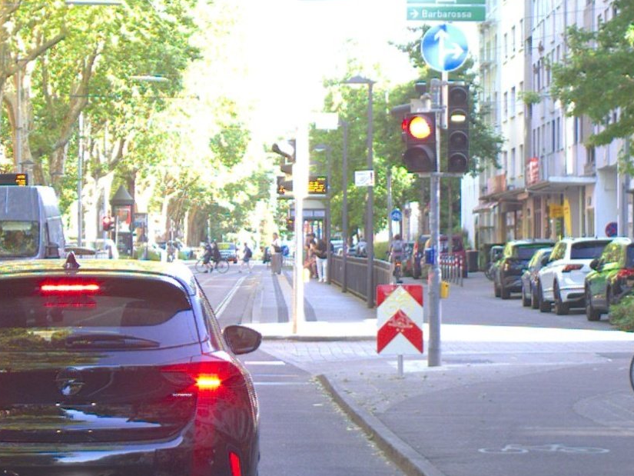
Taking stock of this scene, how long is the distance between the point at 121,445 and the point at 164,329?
1.91 ft

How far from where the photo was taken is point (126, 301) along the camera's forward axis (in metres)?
11.5

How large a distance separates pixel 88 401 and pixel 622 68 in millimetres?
37241

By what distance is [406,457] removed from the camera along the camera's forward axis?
19.2m

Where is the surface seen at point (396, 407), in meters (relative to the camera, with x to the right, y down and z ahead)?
(0.70, 1.49, 23.28)

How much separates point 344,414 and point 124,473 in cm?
1282

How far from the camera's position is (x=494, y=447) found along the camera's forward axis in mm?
18654

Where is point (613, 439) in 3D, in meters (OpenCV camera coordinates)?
(2.17, 1.47, 19.34)

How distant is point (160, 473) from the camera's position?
36.2 feet

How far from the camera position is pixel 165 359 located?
1116 centimetres

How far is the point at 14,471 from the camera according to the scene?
11.0m

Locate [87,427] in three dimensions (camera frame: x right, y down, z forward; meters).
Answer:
(-0.97, 0.79, 11.07)

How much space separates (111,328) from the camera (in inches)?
448

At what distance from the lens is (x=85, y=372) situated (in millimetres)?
11073

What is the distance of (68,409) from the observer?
11.1 meters
